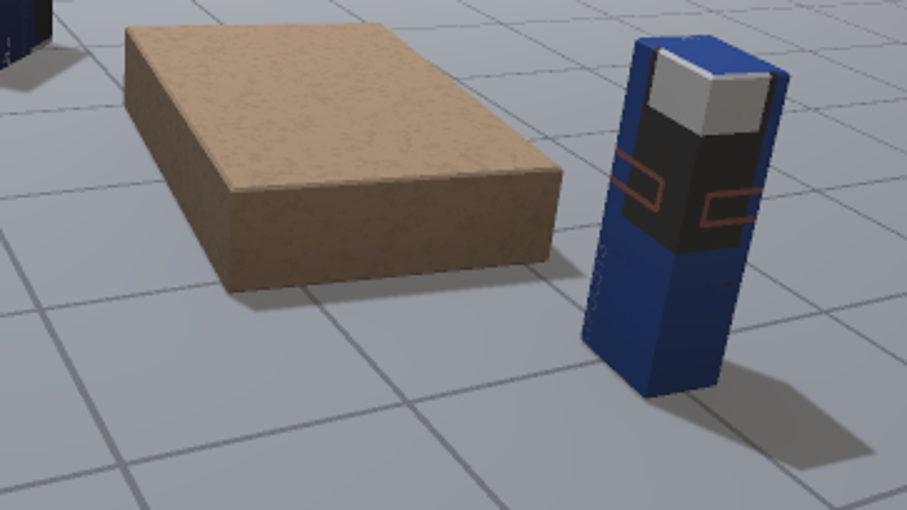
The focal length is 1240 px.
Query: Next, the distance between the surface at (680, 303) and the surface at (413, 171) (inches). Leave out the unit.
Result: 3
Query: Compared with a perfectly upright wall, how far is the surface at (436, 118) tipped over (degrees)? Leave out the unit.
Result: 90
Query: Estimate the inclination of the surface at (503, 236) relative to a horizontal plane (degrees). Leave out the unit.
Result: 90
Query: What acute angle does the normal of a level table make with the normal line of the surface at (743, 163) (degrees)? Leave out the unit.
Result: 90
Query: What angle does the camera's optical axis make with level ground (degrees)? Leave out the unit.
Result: 26
